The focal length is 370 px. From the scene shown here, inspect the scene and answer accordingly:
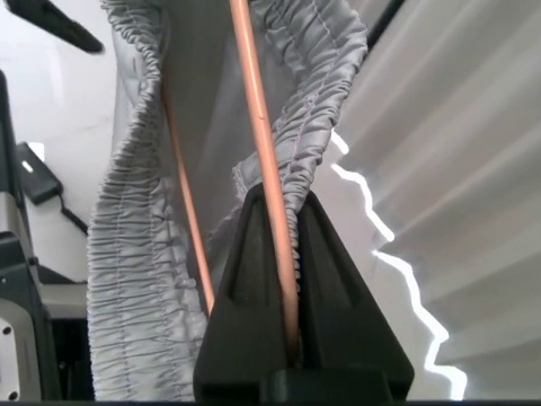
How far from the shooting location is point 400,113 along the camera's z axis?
135.1cm

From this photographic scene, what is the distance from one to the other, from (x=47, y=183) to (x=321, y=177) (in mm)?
1011

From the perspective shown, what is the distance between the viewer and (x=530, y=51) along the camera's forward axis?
0.985m

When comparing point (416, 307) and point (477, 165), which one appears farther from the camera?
point (416, 307)

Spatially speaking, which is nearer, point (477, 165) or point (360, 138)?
point (477, 165)

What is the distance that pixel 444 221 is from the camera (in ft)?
4.103

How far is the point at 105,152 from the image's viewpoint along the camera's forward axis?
4.057 ft

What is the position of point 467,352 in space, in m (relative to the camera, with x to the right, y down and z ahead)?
(0.622, 0.474, 1.186)

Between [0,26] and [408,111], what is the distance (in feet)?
5.187

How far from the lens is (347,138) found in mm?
1637

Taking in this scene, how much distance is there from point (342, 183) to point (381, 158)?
0.188m

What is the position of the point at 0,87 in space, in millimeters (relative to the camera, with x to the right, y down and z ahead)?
(-351, -151, 448)

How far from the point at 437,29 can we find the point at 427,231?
66.4 centimetres

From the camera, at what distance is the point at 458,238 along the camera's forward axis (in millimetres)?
1229

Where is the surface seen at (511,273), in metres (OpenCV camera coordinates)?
(0.685, 0.201, 1.076)

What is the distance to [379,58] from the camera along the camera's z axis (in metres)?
1.425

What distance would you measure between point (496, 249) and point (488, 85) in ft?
1.583

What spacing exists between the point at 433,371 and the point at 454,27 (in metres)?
1.108

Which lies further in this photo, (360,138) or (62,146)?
(360,138)

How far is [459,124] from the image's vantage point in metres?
1.182

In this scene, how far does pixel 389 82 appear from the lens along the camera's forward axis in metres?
1.391
